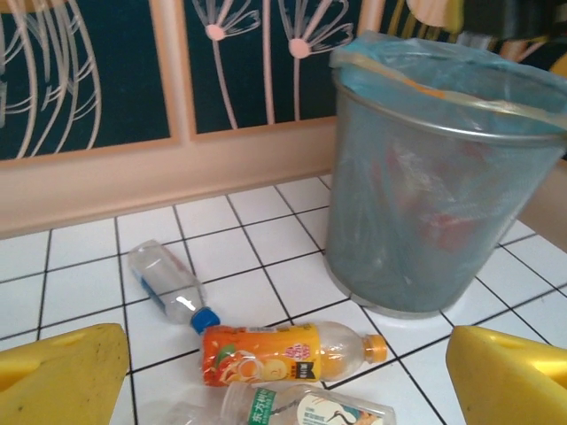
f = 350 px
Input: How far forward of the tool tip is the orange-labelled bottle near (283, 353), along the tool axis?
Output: 7.6 inches
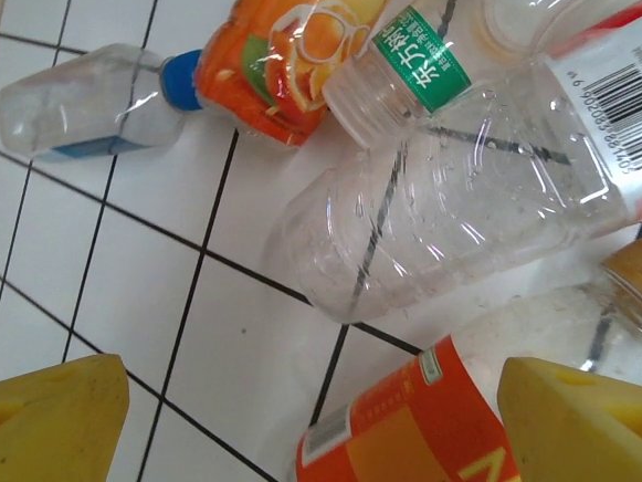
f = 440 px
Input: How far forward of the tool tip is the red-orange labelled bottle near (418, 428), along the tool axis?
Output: 1.1 inches
